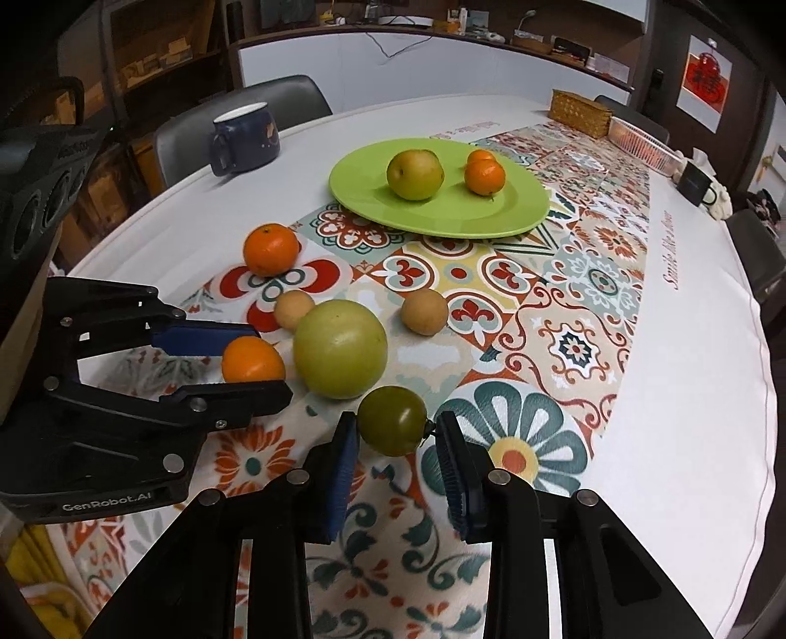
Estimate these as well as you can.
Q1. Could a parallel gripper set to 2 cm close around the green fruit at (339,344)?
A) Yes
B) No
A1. B)

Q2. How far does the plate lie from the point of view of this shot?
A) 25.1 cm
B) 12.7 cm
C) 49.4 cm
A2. A)

